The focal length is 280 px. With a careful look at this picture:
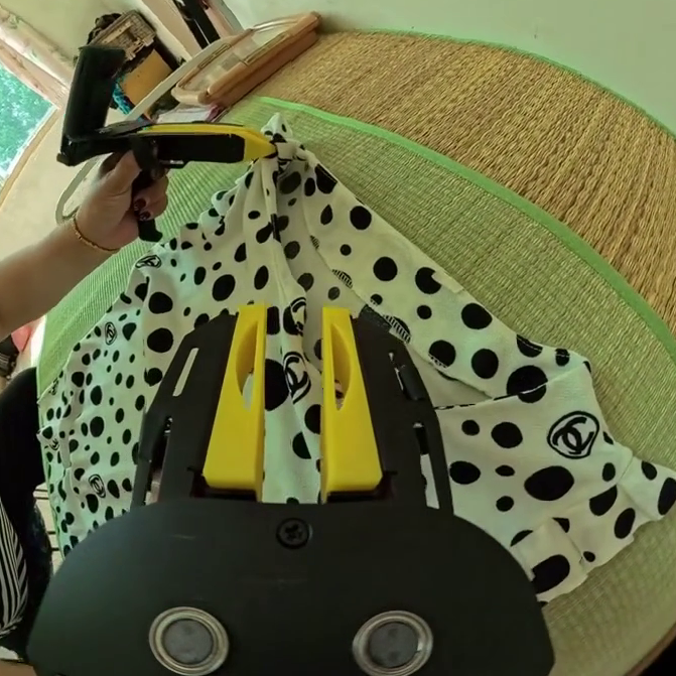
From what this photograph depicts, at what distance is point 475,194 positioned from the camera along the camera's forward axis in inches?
10.12

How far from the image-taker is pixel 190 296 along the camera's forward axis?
34.7cm

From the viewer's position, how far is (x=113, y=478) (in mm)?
291

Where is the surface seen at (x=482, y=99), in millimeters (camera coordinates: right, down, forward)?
(219, -321, 282)

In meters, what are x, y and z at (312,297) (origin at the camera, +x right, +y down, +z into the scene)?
(-0.025, -0.041, 0.286)

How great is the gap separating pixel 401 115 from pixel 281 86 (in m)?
0.36

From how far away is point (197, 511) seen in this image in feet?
0.15

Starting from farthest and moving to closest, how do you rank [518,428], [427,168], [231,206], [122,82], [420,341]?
[122,82] → [231,206] → [427,168] → [420,341] → [518,428]

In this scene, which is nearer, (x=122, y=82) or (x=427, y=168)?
(x=427, y=168)

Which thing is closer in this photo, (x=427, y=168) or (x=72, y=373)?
(x=427, y=168)

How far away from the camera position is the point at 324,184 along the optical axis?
305 mm

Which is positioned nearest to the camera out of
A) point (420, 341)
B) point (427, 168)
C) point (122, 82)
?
point (420, 341)

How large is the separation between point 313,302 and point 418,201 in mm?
157

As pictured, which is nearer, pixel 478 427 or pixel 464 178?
pixel 478 427

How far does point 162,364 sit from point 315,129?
0.42 m

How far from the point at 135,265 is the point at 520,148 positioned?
0.58 metres

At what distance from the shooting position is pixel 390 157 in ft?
1.00

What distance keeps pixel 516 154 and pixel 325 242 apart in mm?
251

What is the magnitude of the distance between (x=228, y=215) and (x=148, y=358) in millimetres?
223

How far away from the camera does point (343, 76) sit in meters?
0.40

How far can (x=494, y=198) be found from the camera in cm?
24.8

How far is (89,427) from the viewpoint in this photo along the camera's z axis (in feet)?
1.15

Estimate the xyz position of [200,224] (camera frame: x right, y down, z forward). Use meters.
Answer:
(-0.200, -0.168, 0.362)
